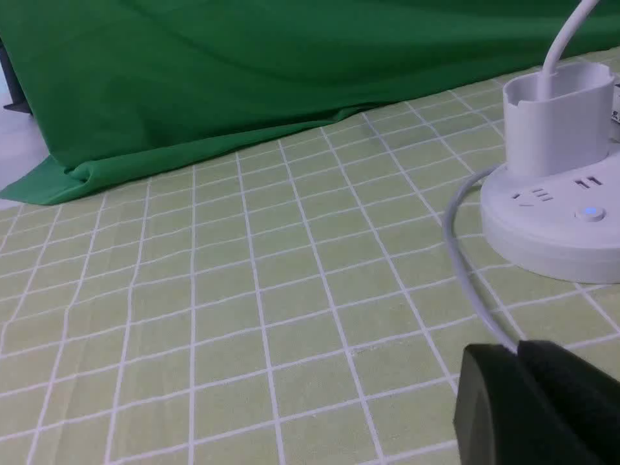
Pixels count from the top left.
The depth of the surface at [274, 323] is 16 inches.
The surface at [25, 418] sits 15 inches from the camera.
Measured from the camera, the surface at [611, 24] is 26 inches away.
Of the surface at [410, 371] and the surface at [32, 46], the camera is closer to the surface at [410, 371].
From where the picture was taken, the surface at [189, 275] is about 19 inches away.
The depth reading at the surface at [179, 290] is 18 inches.
